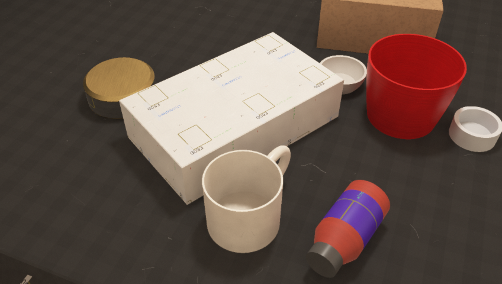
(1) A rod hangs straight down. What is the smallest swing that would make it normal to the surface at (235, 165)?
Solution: ~90 degrees.
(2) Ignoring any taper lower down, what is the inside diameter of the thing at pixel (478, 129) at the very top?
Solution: ~43 mm.
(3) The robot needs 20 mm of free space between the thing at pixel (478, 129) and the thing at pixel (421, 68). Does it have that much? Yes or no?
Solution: No.
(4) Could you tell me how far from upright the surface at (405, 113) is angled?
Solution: ~8 degrees.
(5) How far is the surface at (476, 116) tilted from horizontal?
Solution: ~90 degrees.
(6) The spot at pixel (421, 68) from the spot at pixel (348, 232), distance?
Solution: ~266 mm.
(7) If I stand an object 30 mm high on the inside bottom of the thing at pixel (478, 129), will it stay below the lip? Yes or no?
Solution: No.
